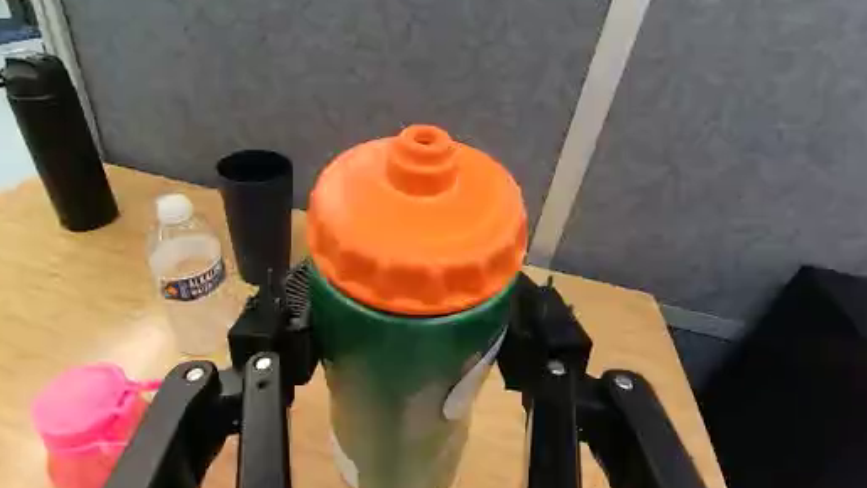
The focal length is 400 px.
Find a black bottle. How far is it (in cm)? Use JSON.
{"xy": [63, 148], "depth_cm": 53.2}
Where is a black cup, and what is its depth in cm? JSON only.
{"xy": [256, 214], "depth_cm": 47.8}
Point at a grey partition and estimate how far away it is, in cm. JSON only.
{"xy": [325, 27], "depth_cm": 57.0}
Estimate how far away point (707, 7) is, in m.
0.458
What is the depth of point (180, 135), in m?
0.721
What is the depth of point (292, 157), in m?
0.691
